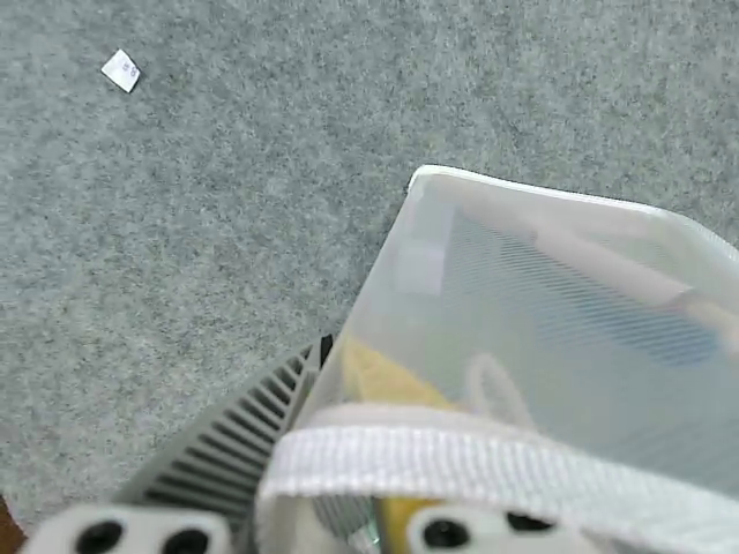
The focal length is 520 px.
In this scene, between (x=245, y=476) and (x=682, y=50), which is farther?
(x=682, y=50)

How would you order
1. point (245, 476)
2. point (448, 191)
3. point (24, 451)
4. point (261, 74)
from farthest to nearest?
point (24, 451) > point (261, 74) > point (448, 191) > point (245, 476)

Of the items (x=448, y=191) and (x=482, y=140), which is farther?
(x=482, y=140)

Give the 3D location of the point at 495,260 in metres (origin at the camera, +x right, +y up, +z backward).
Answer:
(0.049, 0.004, -0.186)

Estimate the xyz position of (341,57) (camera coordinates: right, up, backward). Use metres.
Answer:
(-0.007, 0.092, -0.227)

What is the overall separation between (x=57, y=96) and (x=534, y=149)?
208 millimetres

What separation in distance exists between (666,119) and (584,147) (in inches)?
1.60

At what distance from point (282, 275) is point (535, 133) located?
0.134 metres

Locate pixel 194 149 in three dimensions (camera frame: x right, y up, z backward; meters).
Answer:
(-0.071, 0.053, -0.229)

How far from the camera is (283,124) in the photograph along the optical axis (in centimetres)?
23.0

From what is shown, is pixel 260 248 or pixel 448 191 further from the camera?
pixel 260 248

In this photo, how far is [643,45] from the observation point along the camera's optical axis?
237 millimetres

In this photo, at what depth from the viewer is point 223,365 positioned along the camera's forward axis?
253 mm

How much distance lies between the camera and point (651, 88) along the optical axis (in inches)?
9.50

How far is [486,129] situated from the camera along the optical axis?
23.9 centimetres

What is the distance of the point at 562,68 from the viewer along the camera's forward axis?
0.236 m

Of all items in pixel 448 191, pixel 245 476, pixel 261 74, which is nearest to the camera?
pixel 245 476

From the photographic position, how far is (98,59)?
217mm

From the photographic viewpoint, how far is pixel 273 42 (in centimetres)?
22.3

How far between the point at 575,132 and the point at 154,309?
0.211 metres

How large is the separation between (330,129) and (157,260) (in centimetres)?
9.8

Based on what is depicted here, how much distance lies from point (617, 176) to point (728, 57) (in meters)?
0.073

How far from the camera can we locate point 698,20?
0.775 feet
